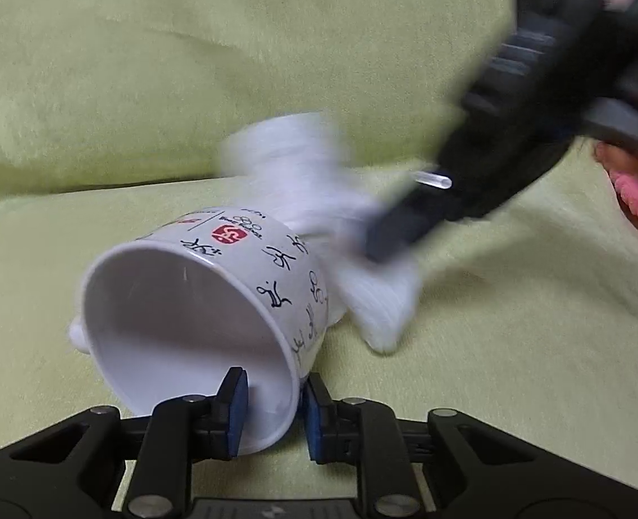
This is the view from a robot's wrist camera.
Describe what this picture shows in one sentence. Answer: A black gripper holds a white mug on its side over pale green fabric while another black gripper moves a blurry white cloth or tissue against it.
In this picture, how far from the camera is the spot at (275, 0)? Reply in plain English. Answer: The camera sees the spot at (275, 0) at a depth of 46.7 centimetres.
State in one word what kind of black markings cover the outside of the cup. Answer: Writing
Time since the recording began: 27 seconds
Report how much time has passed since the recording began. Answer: 27 seconds
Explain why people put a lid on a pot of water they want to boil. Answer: A lid keeps the heat in, so the water boils sooner.
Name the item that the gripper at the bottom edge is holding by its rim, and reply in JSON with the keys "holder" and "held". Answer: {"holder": "gripper", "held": "mug"}
